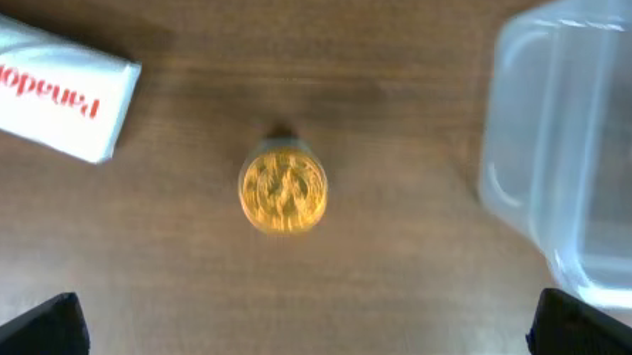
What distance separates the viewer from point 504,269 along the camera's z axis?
0.276 meters

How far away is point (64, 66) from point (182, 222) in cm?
10.0

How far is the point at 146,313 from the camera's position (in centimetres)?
26.8

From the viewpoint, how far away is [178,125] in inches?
9.88

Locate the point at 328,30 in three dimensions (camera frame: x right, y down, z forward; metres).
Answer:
(0.007, -0.080, 0.247)

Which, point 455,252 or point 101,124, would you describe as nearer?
point 101,124

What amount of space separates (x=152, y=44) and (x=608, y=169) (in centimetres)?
26.9

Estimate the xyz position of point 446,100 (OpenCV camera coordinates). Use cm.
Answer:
(7.3, -4.4, 25.8)

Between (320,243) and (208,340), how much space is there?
8.7cm

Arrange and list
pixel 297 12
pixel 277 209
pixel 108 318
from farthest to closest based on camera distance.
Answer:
pixel 108 318
pixel 297 12
pixel 277 209

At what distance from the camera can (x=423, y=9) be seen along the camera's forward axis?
0.249 m

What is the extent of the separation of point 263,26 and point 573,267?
184 mm

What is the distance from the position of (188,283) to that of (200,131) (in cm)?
8.7

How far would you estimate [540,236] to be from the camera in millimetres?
274

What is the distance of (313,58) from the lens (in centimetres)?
24.9

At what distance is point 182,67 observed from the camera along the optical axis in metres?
0.246

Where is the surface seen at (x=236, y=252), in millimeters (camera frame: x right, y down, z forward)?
(-45, 42, 265)

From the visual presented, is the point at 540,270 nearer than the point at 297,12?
No

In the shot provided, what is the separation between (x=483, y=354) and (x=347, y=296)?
0.093m

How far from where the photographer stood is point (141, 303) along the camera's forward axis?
0.874 feet

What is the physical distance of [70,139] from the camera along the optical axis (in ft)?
0.729

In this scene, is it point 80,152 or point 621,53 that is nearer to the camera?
point 80,152

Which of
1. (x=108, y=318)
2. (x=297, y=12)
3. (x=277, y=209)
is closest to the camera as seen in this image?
(x=277, y=209)
